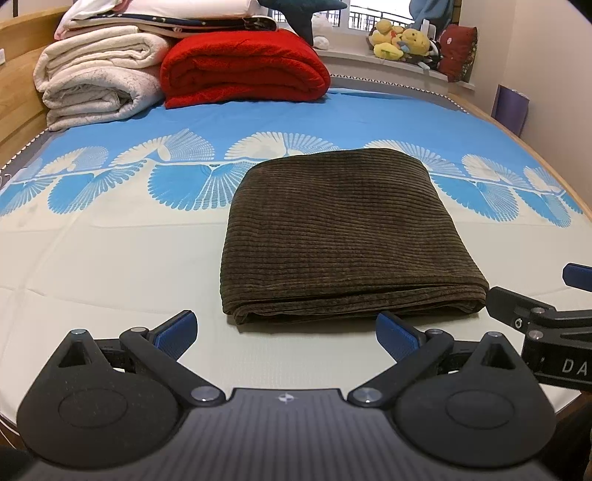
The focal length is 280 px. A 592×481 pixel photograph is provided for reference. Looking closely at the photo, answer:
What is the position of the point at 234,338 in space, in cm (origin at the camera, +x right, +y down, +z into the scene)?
(-6.1, 10.4, 29.2)

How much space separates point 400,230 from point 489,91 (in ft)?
5.274

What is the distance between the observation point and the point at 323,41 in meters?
1.165

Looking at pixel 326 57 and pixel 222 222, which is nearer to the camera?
pixel 222 222

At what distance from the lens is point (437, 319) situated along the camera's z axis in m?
0.308

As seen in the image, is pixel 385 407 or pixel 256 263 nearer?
pixel 385 407

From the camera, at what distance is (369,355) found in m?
0.282

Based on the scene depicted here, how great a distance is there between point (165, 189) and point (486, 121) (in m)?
1.373

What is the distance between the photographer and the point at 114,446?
0.036m

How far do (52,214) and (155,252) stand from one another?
1.043 ft

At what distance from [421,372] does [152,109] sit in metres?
1.081

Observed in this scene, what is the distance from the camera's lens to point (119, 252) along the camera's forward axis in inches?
14.45

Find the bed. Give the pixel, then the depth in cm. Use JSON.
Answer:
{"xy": [110, 266], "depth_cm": 34.7}

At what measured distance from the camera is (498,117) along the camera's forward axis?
1.070 metres

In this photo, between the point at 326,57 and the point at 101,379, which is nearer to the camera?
the point at 101,379

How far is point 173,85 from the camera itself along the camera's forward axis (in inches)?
30.64

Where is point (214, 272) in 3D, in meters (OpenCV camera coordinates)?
(-0.099, 0.036, 0.356)

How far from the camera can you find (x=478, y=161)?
2.177 ft
